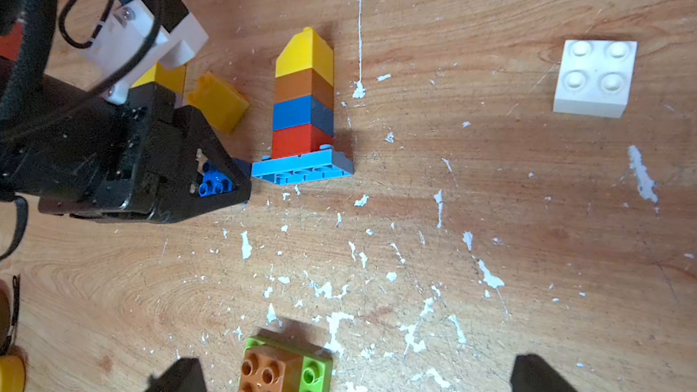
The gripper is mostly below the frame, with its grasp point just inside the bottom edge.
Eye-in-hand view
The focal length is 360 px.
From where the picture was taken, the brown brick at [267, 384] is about 21.4cm away.
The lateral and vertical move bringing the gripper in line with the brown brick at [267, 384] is 5.4cm left and 11.3cm down.
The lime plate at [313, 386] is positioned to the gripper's left.
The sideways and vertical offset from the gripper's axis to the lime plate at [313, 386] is 2.8cm left and 12.4cm down.
